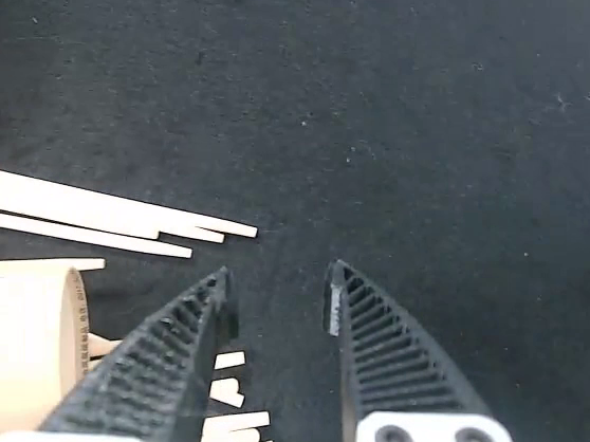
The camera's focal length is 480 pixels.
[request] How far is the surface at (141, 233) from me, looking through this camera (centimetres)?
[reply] 20.8 cm
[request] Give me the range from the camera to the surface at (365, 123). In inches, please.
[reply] 9.6 in
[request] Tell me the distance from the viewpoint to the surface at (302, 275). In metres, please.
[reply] 0.212 m
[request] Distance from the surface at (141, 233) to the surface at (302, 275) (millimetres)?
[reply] 73 mm
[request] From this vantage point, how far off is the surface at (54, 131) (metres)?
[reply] 0.221 m
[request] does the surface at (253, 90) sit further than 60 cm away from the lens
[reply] no
